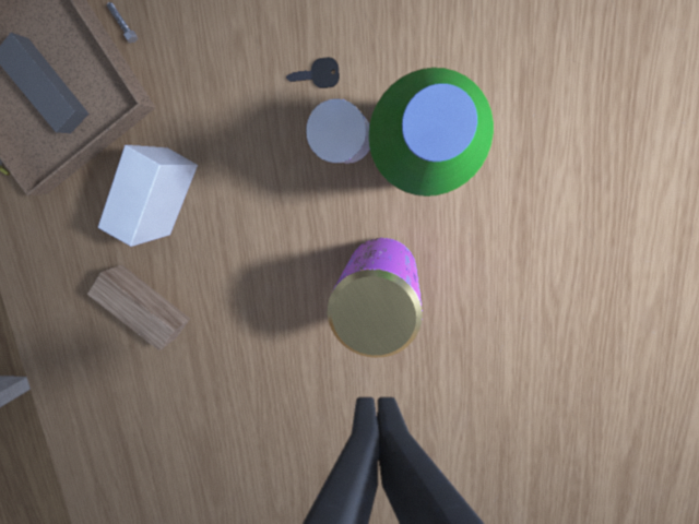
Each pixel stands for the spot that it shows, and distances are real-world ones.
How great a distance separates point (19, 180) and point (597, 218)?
56.2 centimetres

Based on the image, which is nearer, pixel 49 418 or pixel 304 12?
pixel 304 12

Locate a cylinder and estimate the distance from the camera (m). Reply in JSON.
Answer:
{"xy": [338, 131], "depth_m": 0.282}

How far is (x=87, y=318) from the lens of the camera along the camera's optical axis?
0.436 m

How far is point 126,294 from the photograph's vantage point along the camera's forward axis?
1.259 feet

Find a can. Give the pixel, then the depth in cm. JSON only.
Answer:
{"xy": [377, 300], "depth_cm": 25.3}

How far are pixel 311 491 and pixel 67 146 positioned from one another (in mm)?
473

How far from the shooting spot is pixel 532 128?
1.061 ft

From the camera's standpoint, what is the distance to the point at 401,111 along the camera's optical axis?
18.2 centimetres

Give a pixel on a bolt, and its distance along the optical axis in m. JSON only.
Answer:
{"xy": [122, 24], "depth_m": 0.341}

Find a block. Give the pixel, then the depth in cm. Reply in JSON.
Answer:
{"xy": [138, 306], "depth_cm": 38.5}

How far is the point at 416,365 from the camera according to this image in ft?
1.292

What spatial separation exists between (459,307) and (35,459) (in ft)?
6.678

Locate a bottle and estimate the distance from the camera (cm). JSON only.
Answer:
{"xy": [430, 131], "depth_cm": 15.5}

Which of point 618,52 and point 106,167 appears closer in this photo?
point 618,52

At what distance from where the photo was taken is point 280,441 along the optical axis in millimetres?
443

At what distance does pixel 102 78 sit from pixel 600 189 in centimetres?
47.4

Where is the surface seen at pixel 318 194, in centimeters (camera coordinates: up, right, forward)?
(6.5, -3.0, 36.3)

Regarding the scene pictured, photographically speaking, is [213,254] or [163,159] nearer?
[163,159]

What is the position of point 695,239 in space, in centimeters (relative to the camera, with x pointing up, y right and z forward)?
(1.9, 30.2, 32.8)

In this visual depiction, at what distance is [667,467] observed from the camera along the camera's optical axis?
384mm

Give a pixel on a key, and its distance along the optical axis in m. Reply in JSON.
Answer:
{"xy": [319, 73], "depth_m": 0.333}

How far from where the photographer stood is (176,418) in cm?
45.5
